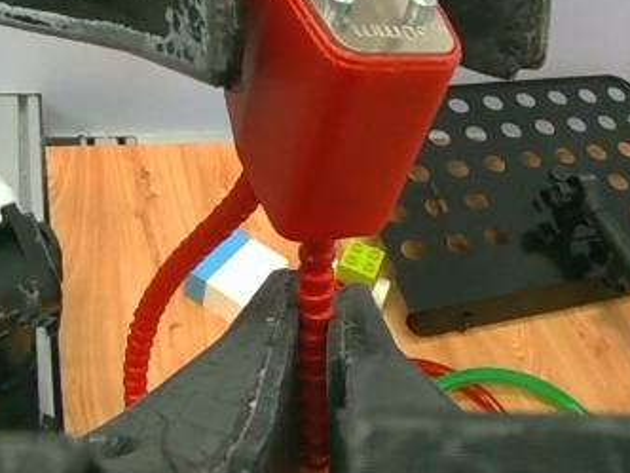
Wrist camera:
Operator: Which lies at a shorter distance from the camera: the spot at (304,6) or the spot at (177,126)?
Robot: the spot at (304,6)
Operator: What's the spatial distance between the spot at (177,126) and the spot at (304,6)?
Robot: about 79.0 cm
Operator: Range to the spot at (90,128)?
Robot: about 83.8 cm
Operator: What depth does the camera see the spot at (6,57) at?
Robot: about 76.1 cm
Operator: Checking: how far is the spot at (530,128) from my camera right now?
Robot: about 84.8 cm
